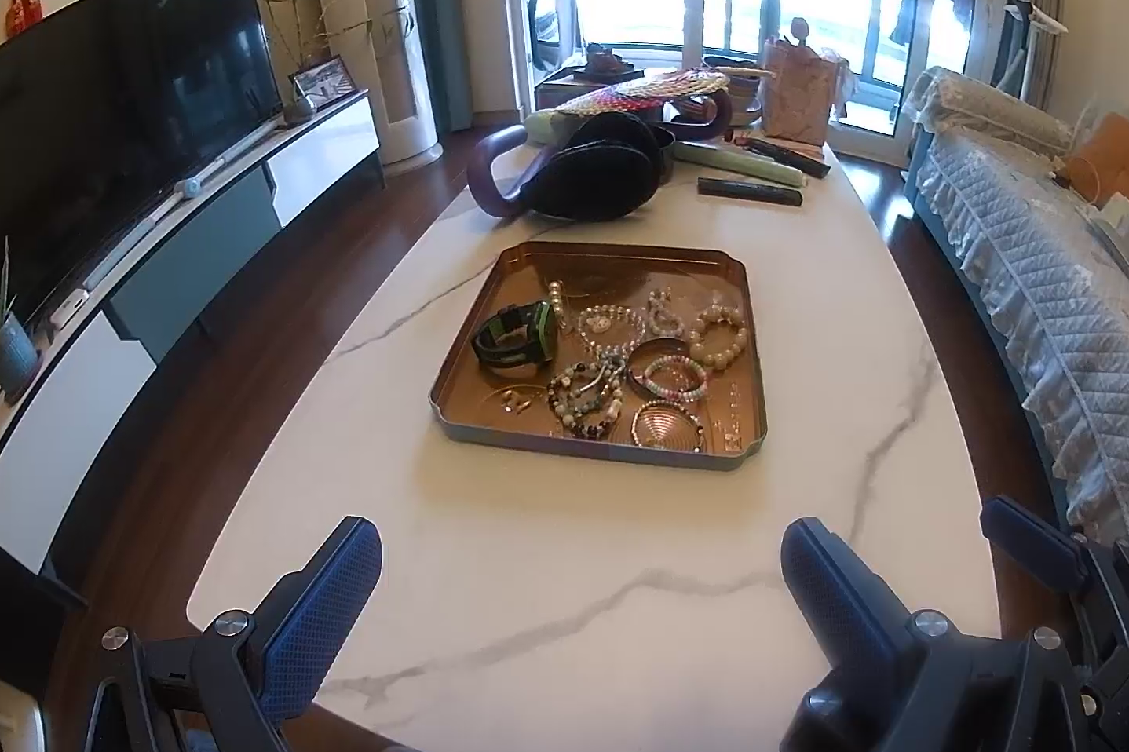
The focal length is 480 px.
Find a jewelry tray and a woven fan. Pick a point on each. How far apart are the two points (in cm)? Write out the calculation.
Jewelry tray: pixel (597, 273), depth ≈ 48.3 cm
Woven fan: pixel (626, 96), depth ≈ 57.9 cm
Offset in the image plane ≈ 28.4 cm
Depth offset = 57.9 - 48.3 = 9.6 cm
Total distance = √(offset in the image plane² + depth offset²) = √(28.4² + 9.6²) = 30.0 cm
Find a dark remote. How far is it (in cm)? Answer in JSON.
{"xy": [723, 188], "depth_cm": 60.1}
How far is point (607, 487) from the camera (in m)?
0.32
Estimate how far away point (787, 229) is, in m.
0.54
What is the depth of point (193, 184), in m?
0.86
